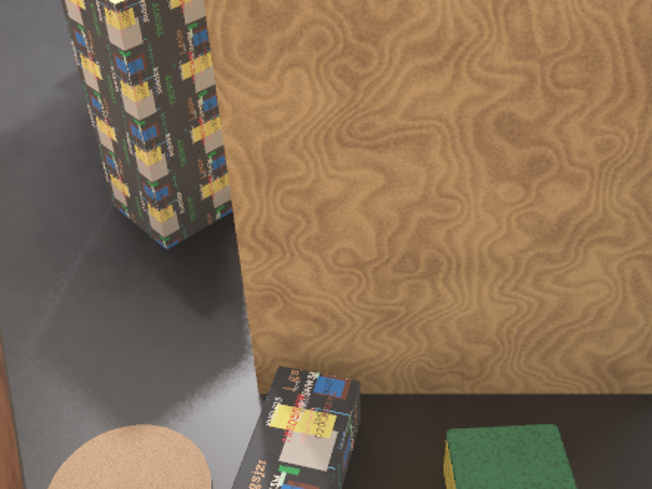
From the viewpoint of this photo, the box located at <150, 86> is 52 centimetres away.
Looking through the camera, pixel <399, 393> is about 50 centimetres away.
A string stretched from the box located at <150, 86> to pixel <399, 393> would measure 25 centimetres.
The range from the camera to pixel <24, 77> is 80 centimetres.
